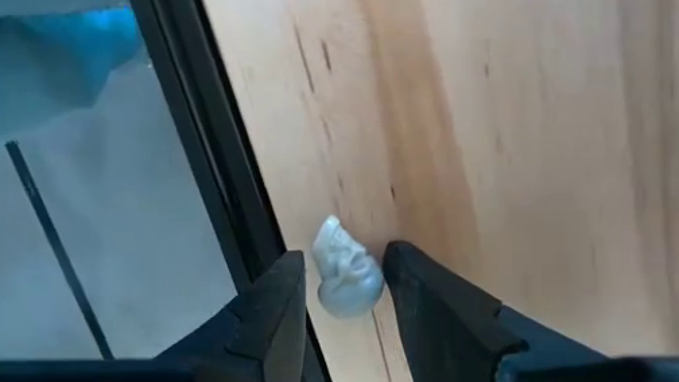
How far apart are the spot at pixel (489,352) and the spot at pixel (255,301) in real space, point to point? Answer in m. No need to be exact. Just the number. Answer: 0.04
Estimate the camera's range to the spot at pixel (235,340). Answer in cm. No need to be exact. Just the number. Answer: 6
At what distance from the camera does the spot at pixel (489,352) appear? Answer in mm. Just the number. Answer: 62
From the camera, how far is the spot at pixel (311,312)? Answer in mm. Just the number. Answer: 123
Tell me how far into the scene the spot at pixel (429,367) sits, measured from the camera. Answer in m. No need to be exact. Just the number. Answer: 0.08
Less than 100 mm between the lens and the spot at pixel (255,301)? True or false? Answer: true
